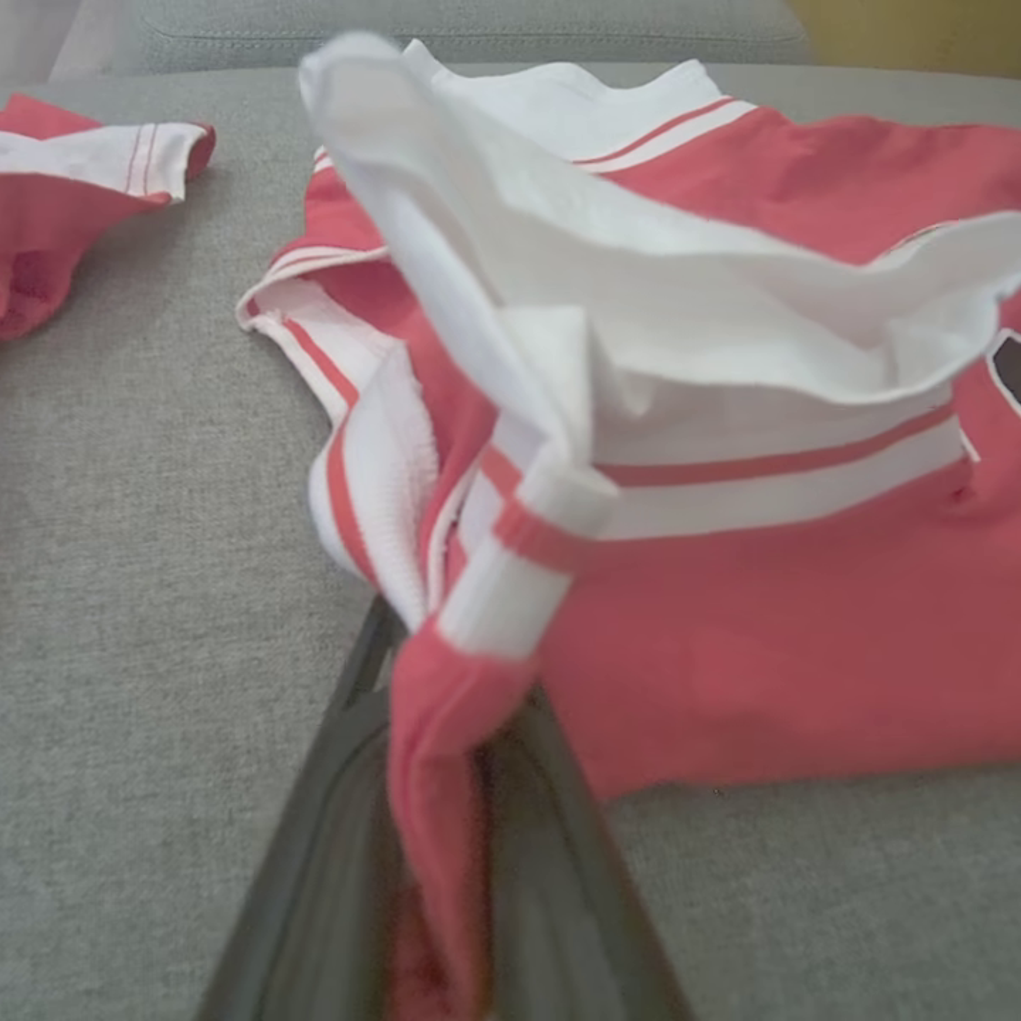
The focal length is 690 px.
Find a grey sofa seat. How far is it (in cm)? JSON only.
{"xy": [182, 33], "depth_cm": 45.5}
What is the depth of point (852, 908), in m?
0.116
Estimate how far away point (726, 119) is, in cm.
24.3
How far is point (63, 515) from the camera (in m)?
0.146
